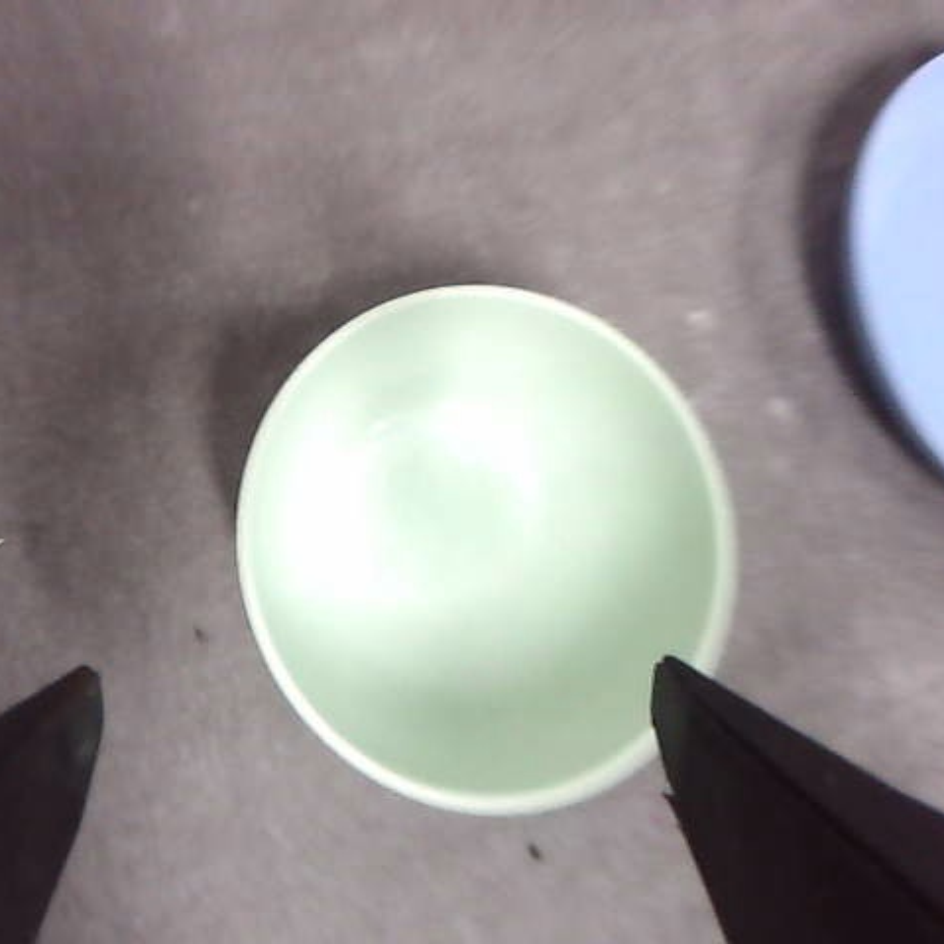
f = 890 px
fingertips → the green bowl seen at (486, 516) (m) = 0.168
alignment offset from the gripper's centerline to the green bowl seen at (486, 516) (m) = right 0.033, down 0.042
